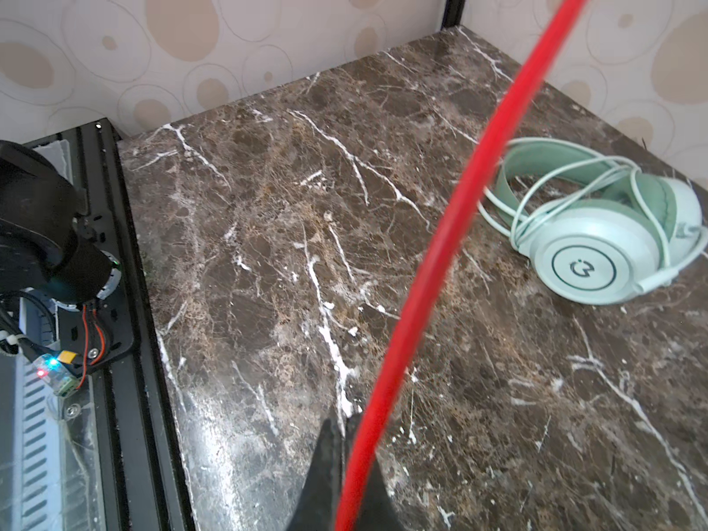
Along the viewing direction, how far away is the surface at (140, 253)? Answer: 36.8 centimetres
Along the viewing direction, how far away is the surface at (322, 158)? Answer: 44.5 centimetres
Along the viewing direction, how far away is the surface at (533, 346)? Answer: 31.6 centimetres
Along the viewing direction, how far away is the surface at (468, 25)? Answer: 66.0 centimetres
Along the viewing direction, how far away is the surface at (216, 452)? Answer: 26.9 centimetres
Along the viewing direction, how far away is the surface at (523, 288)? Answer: 34.6 centimetres
